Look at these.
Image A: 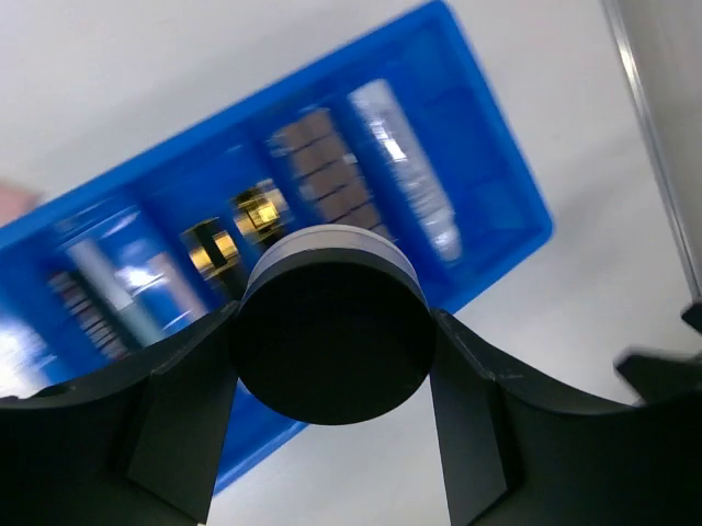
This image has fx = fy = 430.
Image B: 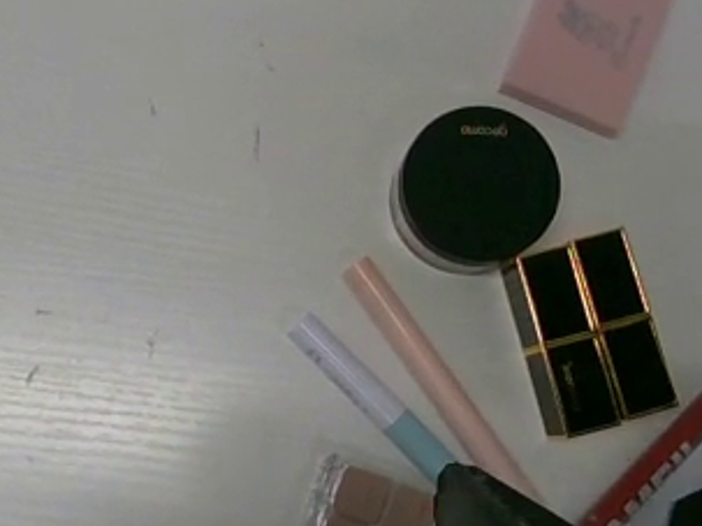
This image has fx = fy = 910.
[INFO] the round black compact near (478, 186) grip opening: 6.2cm
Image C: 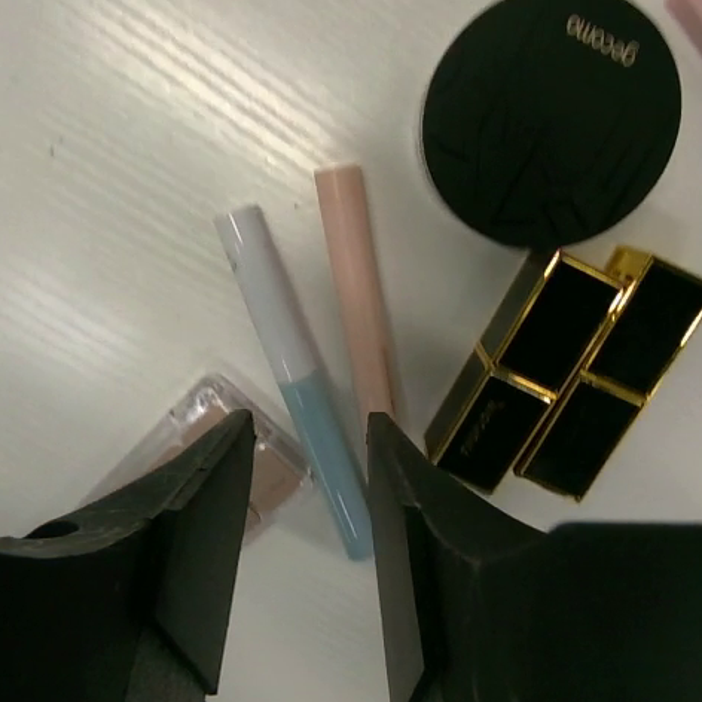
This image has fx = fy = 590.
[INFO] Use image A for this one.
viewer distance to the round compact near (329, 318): 12.4cm
